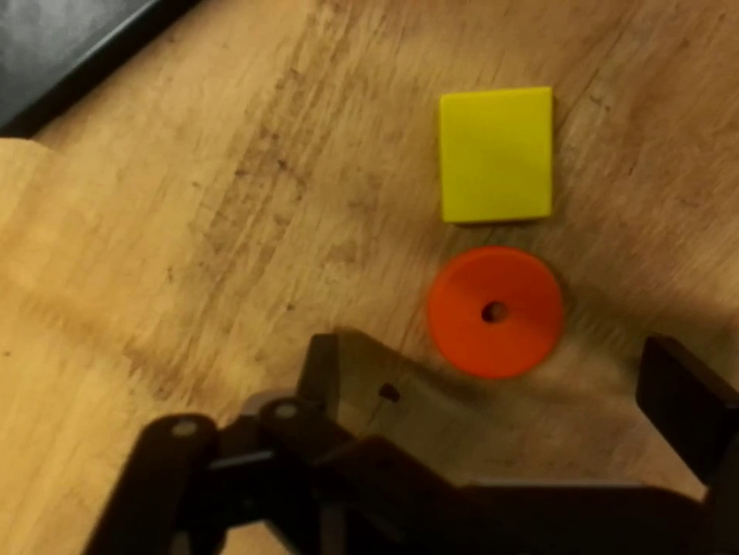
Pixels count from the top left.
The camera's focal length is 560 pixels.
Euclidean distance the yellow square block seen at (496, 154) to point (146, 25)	8.9 centimeters.
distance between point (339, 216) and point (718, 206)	10.3 centimeters.
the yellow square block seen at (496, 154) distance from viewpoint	13.9 centimeters.
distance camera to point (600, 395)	16.4 centimeters.
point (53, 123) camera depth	15.2 centimeters.
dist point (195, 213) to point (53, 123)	4.3 centimeters.
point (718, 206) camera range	15.1 centimeters.
